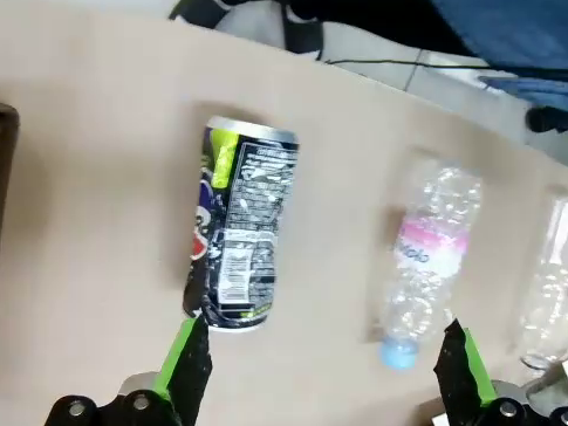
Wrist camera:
**Question:** What's the depth of the surface at x=355, y=242 in this frame? Round it. Don't use digits.
**Answer:** thirty-three centimetres

**Question:** Camera distance of the surface at x=470, y=375? Round it. Don't use digits.
**Answer:** eleven centimetres

**Question:** Can you see whether the surface at x=227, y=350 or the surface at x=186, y=383 is farther from the camera?
**Answer:** the surface at x=227, y=350

**Question:** Let me know whether the surface at x=252, y=392 is farther from the camera than 53 centimetres.
**Answer:** no

**Question:** Please report the distance between the lens and the surface at x=130, y=416. Round it. Don't use digits.
**Answer:** nine centimetres

